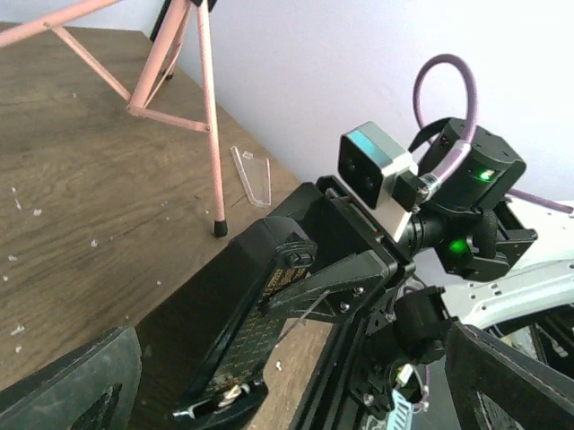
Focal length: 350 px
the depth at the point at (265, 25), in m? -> 0.735
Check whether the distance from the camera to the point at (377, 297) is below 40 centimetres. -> yes
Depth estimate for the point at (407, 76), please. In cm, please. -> 67.0
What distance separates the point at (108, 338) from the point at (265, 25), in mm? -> 784
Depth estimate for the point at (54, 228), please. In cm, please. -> 38.4
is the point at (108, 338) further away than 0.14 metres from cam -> no
